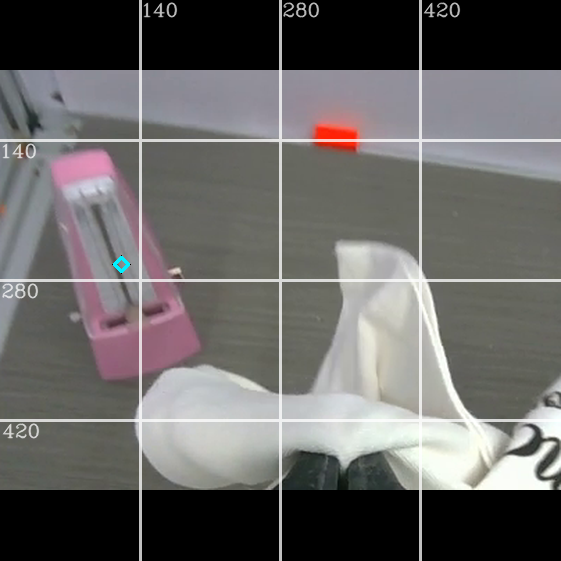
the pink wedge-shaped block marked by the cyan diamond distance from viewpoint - 17.7 inches
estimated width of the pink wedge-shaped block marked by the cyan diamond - 2.6 inches
